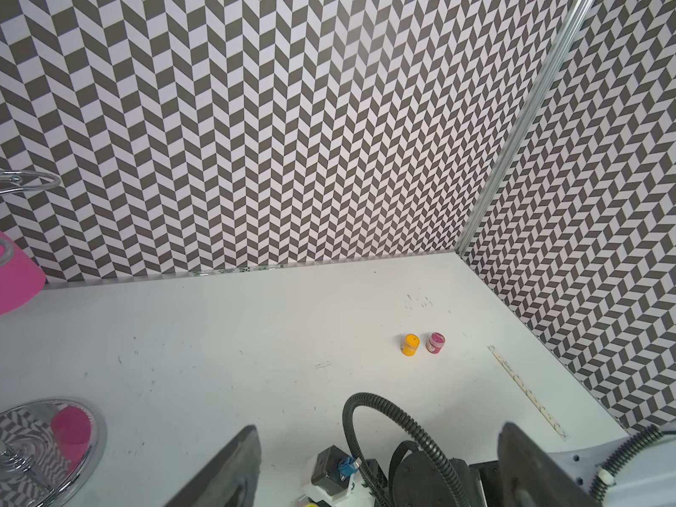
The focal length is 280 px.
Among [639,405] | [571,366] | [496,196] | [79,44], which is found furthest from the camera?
[496,196]

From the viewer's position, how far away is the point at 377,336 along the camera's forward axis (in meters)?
0.64

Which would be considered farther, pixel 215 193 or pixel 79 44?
pixel 215 193

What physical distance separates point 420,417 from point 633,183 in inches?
25.92

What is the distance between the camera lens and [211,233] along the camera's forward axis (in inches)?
26.21

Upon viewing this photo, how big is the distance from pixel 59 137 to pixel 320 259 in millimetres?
531

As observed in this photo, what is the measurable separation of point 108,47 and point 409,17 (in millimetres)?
482

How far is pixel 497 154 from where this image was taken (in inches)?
32.21

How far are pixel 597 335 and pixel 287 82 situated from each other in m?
0.87

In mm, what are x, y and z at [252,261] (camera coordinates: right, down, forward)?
(-210, 25, 744)

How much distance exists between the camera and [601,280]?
622 millimetres

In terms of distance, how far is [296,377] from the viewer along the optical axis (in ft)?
1.73

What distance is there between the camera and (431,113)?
2.210ft

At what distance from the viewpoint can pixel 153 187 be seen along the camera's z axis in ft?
1.88

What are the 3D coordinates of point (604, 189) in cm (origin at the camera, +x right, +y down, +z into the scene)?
(62.6, -14.3, 61.7)

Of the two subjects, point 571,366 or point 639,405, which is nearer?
point 639,405

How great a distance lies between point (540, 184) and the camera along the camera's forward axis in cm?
75.2
